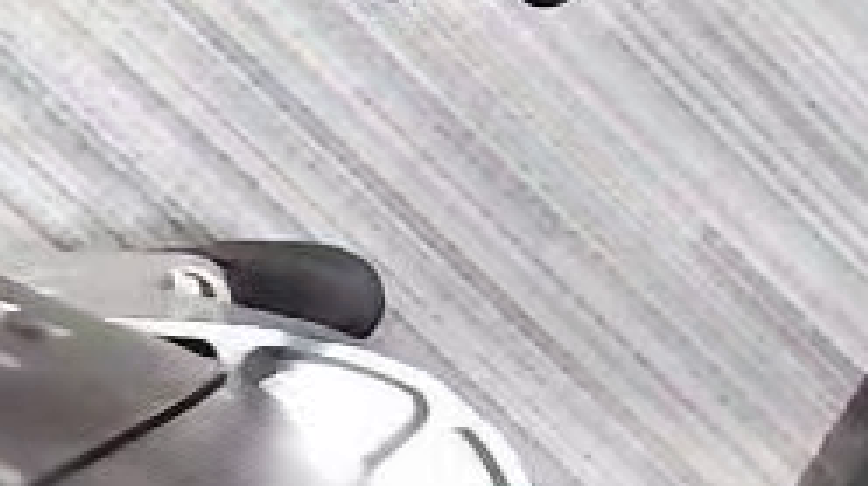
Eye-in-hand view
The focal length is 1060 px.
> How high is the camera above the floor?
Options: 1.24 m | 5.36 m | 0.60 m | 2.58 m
0.60 m
